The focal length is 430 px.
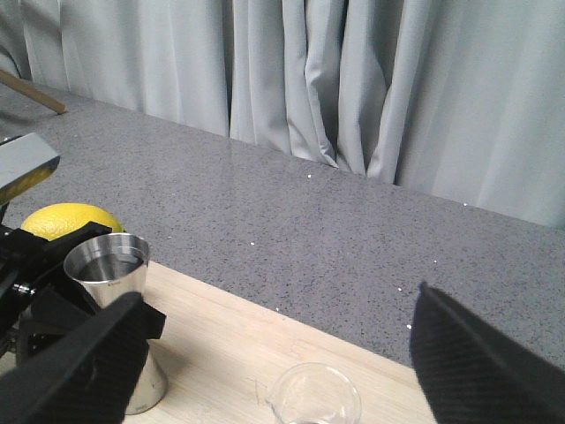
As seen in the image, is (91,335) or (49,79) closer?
(91,335)

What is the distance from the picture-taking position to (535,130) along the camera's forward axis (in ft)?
1.676

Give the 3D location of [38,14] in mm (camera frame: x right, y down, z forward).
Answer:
(-457, -347, 804)

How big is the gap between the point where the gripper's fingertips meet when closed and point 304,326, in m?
0.257

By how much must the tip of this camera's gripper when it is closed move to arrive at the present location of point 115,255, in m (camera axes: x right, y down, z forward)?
(-0.104, 0.000, 0.147)

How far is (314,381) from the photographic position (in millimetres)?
278

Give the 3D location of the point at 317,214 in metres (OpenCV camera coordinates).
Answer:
(0.040, 0.015, 0.547)

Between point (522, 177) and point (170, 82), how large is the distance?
1.845ft

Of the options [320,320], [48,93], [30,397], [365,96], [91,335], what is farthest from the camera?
[48,93]

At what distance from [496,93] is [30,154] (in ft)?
1.636

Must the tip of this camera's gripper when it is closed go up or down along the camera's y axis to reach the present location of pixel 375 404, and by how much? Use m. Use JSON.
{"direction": "down", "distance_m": 0.110}

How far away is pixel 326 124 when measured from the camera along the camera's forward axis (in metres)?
0.632

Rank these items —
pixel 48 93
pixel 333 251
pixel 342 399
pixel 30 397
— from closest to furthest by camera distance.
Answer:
1. pixel 30 397
2. pixel 342 399
3. pixel 333 251
4. pixel 48 93

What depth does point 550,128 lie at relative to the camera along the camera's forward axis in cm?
50.4

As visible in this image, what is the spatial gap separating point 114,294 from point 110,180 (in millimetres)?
390

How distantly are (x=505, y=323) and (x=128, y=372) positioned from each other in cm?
40.3

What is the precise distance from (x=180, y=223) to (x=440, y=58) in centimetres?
38.4

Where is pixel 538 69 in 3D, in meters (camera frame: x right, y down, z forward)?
(0.279, -0.147, 0.481)

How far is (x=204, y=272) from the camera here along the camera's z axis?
0.442 m

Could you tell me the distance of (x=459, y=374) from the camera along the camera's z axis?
0.275 ft

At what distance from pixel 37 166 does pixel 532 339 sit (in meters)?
0.418

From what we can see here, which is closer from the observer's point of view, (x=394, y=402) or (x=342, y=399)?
(x=342, y=399)

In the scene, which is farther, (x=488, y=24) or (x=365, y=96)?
(x=365, y=96)

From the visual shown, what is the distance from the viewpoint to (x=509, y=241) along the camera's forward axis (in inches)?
20.46

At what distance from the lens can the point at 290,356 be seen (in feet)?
1.109

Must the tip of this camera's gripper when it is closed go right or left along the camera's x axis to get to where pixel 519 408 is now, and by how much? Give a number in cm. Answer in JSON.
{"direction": "right", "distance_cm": 3.5}

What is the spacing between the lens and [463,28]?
0.532 metres
